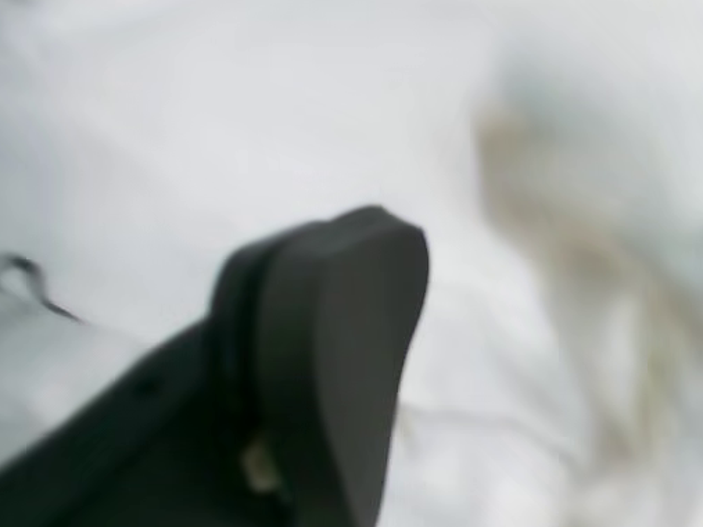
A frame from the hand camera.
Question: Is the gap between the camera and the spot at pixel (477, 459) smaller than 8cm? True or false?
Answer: False

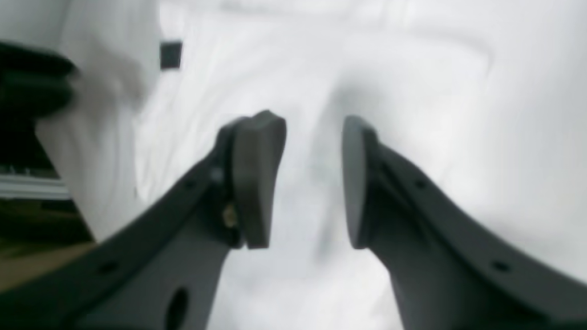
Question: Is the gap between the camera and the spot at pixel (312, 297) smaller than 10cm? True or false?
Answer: False

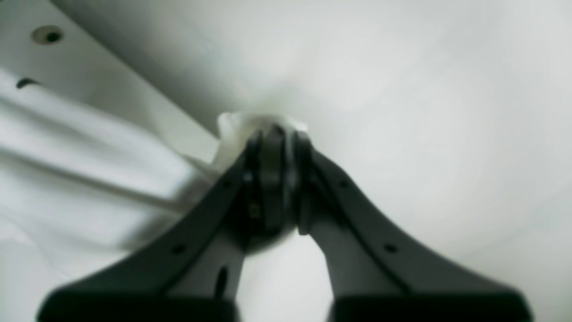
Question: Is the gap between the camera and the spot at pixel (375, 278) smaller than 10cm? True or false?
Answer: True

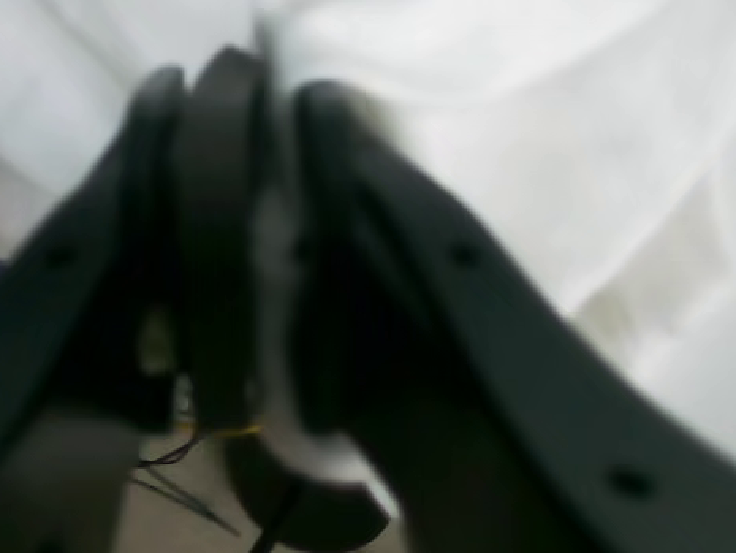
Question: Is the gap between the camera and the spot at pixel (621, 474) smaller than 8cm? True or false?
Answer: True

